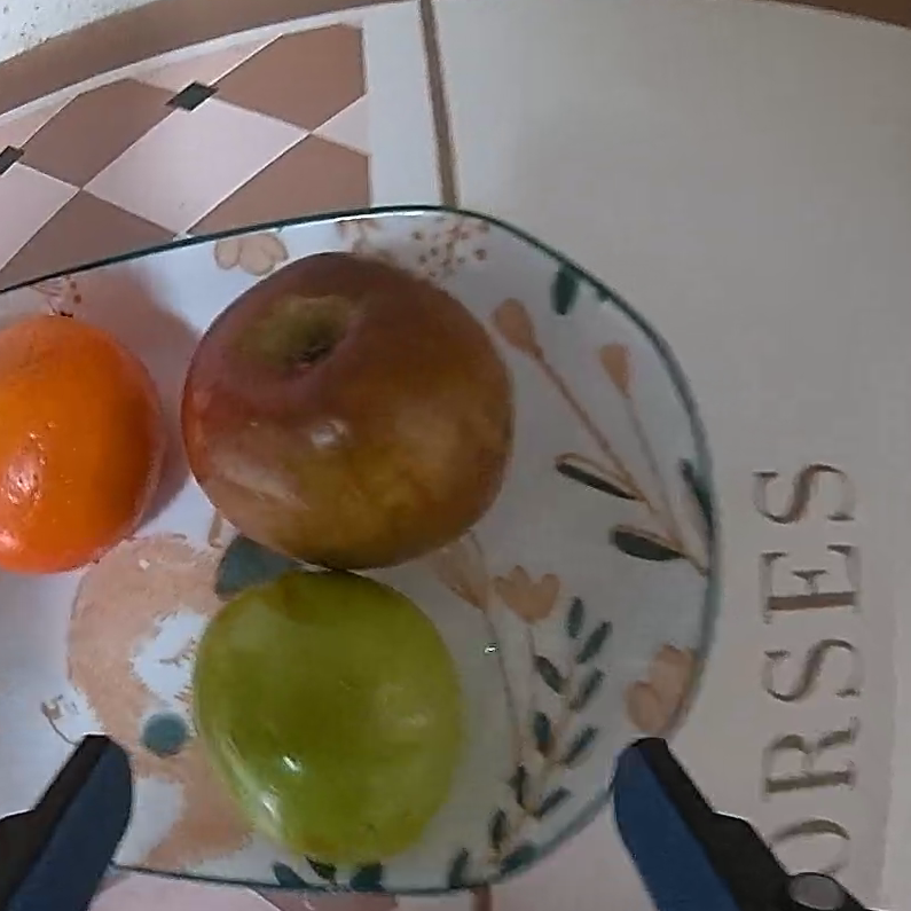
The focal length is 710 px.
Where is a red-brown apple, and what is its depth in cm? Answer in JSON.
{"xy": [346, 399], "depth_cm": 11.6}
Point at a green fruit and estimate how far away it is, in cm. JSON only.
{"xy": [327, 684], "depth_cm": 12.3}
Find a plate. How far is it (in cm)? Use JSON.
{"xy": [575, 606], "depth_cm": 15.7}
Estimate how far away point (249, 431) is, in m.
0.12
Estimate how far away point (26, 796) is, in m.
0.18
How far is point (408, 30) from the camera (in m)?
0.19
